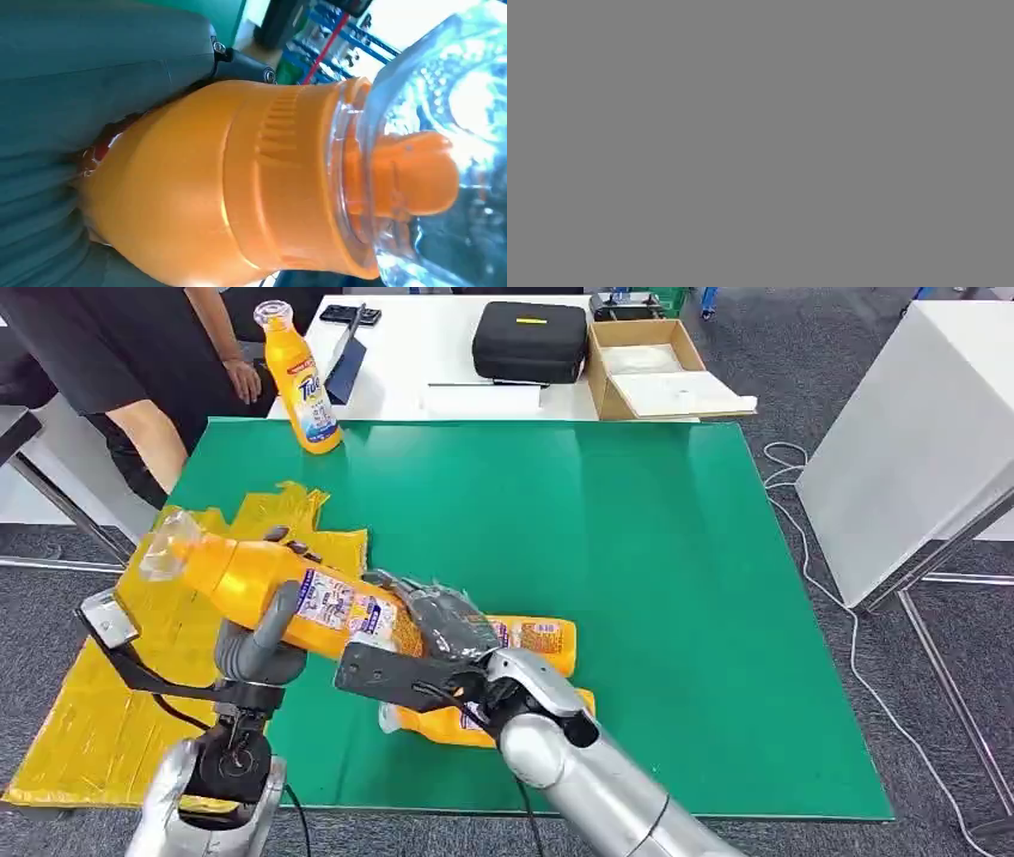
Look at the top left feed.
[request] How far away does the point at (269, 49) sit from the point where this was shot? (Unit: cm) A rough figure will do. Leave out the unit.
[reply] 102
